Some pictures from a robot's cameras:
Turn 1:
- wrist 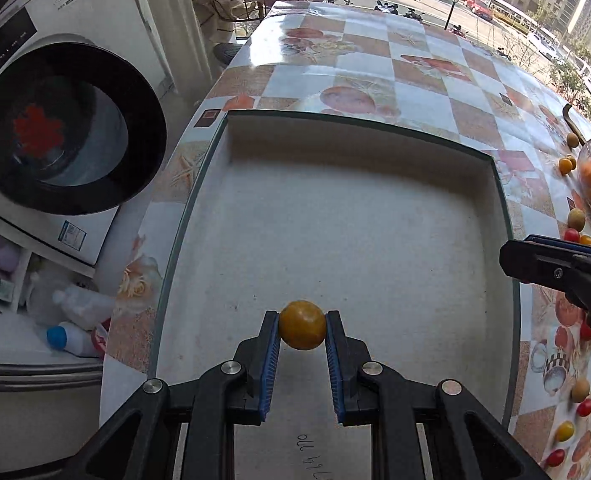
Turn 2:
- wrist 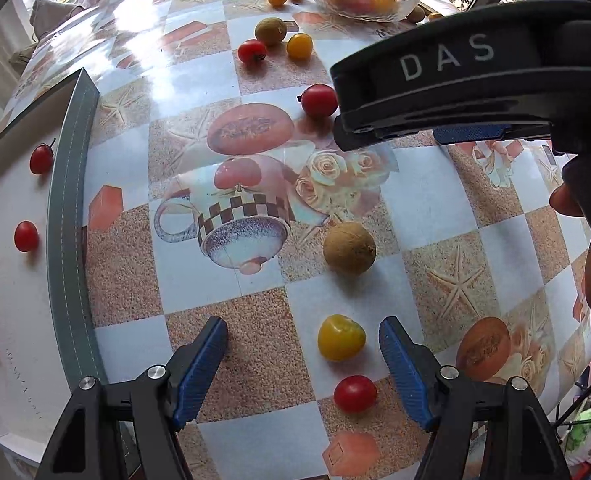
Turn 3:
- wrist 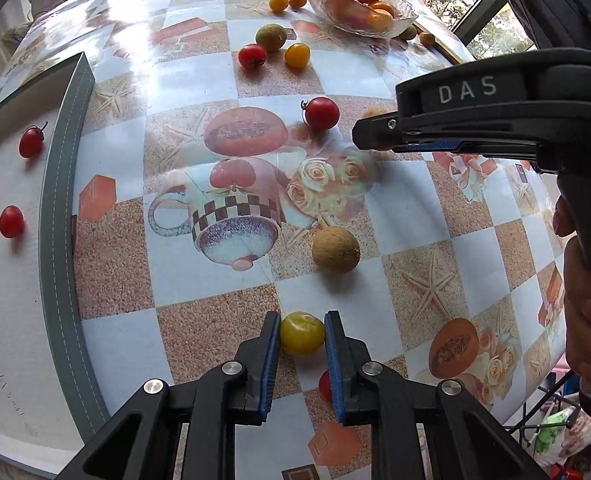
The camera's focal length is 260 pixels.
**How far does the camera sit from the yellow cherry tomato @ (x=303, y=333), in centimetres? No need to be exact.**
11 cm

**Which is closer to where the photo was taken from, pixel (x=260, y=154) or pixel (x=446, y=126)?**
pixel (x=446, y=126)

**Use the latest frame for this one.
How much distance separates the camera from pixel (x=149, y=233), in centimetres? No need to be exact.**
13 cm

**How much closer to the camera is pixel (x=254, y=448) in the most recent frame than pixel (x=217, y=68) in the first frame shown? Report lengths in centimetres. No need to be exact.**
73 cm

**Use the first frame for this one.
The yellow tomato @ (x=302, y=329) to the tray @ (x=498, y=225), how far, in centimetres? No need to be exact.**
16 cm

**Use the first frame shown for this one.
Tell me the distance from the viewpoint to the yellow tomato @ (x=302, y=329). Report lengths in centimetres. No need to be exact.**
11 cm

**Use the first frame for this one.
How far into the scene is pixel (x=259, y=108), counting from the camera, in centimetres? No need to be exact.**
22 cm

